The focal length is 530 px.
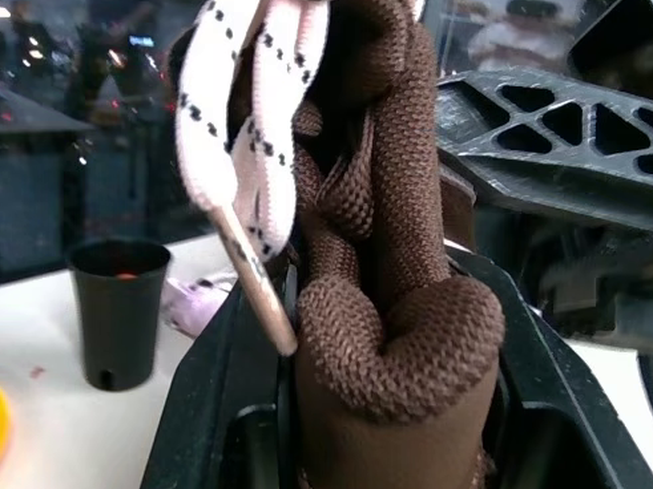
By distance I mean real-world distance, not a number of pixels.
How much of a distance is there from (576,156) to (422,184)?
0.037m

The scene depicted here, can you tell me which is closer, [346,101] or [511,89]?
[346,101]

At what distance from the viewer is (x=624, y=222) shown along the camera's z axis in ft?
0.303

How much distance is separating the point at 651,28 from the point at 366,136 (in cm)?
11.4

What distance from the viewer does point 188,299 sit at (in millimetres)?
487

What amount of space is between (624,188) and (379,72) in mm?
52

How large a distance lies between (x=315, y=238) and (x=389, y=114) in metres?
0.019

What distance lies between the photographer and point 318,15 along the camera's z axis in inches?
2.37

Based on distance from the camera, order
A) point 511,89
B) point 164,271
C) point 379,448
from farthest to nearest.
1. point 164,271
2. point 511,89
3. point 379,448

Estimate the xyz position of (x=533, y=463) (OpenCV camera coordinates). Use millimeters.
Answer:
(25, 26, 63)

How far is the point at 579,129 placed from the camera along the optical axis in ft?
0.313

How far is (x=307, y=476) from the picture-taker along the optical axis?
6.5 centimetres

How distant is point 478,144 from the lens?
0.087 m

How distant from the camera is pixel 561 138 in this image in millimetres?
96

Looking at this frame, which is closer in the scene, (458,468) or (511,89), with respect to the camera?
(458,468)

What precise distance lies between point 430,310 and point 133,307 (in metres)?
0.362

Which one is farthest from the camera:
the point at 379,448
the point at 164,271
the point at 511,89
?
the point at 164,271

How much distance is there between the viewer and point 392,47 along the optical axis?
6.4 cm

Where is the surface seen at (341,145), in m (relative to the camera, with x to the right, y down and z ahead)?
(0.002, -0.014, 0.072)

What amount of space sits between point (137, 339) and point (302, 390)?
37.0 centimetres

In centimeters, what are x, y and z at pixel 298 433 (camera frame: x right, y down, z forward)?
(-0.3, 2.3, 6.4)

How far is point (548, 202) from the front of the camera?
8.8cm
